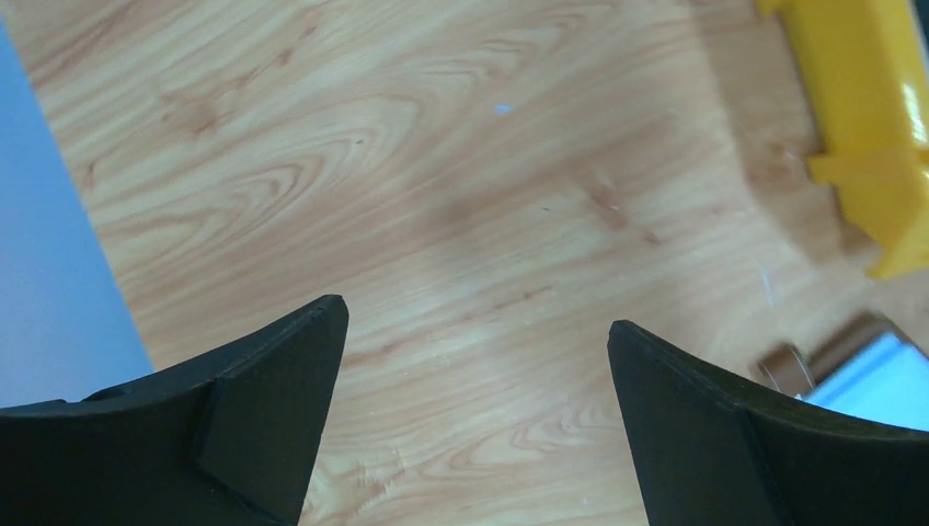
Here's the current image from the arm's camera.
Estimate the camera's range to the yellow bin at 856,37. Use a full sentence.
In this image, the depth of the yellow bin at 856,37 is roughly 18.2 cm.
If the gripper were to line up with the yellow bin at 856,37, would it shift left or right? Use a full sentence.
For alignment with the yellow bin at 856,37, the direction of travel is right.
